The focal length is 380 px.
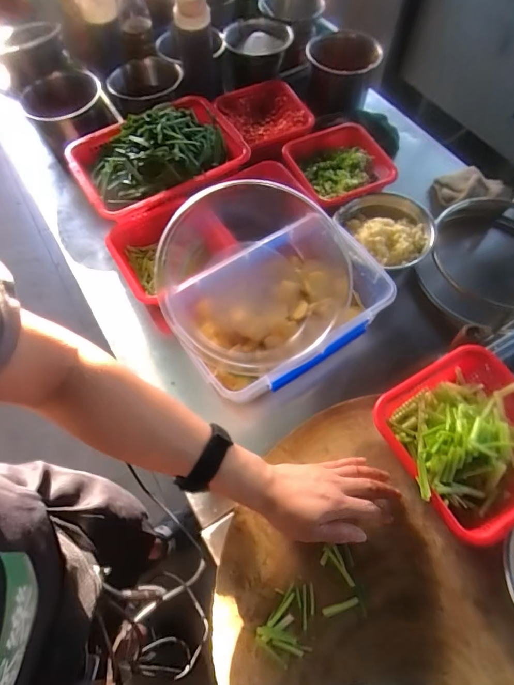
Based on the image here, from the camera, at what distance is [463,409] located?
1.476 feet

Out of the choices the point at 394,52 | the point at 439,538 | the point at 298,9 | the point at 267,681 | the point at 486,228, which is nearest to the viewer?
the point at 267,681

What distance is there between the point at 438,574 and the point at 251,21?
4.265 ft

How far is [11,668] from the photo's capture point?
283mm

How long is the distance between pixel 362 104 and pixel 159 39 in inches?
20.78

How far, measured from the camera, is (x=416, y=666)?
395 mm

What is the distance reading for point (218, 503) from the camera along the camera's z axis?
21.37 inches

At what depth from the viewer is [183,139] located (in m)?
0.71

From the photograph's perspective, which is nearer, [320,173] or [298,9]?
[320,173]

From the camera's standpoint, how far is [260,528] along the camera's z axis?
45.3 centimetres

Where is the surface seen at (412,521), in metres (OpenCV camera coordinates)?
(0.185, 0.213, 0.457)

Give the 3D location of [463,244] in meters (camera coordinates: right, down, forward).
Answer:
(0.433, -0.207, 0.805)

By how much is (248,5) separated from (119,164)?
2.355ft

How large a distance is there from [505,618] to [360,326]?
0.37 metres

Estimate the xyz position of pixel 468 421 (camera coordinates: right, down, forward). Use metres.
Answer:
(0.238, 0.090, 0.433)

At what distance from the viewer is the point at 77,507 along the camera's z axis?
0.53 metres

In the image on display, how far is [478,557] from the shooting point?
0.44 m

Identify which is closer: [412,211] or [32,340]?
[32,340]

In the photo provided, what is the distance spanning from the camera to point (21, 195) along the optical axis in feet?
7.95

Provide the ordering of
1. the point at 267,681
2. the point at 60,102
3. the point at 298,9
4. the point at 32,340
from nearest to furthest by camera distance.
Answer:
1. the point at 32,340
2. the point at 267,681
3. the point at 60,102
4. the point at 298,9

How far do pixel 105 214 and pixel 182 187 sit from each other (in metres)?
0.14

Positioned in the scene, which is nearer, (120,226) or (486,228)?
(120,226)

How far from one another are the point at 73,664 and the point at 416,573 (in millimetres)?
372
